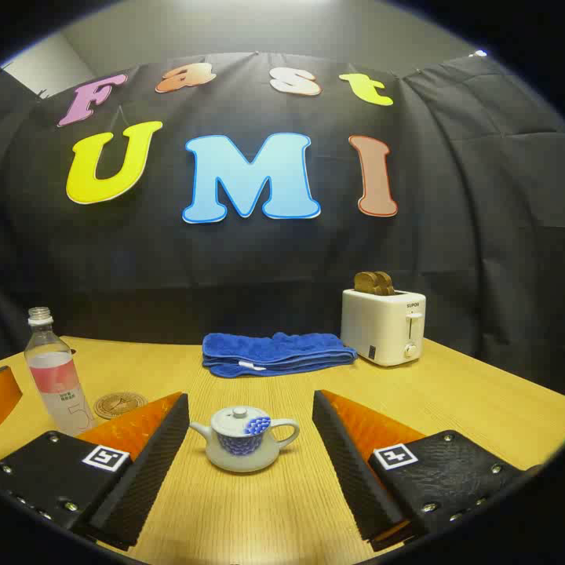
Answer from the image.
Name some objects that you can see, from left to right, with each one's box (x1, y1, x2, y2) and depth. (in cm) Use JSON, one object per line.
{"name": "clear plastic bottle", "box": [24, 307, 95, 436], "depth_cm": 19.2}
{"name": "colorful letter cutout", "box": [67, 121, 163, 204], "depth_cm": 58.0}
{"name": "brown round coaster", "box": [94, 392, 147, 419], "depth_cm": 31.6}
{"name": "colorful letter cutout", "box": [182, 133, 321, 224], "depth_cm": 64.3}
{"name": "white and blue teapot", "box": [190, 406, 300, 472], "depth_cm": 19.6}
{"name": "blue towel", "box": [202, 332, 357, 378], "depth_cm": 51.9}
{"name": "white toaster", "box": [340, 290, 426, 366], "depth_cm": 44.5}
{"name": "colorful letter cutout", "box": [348, 136, 398, 217], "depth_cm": 67.1}

